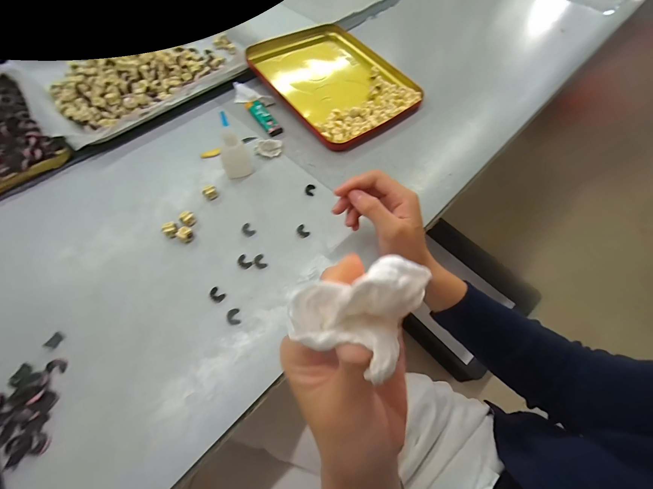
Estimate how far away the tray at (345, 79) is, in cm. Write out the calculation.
Edge pixels: (246, 50), (422, 99)
True size: about 30.3 cm
Apparent size = sqrt((422 - 246)^2 + (99 - 50)^2) = 183 px
Focal length: about 290 px
Distance = focal length * true size / apparent size = 290 * 30.3 / 183 = 48.0 cm
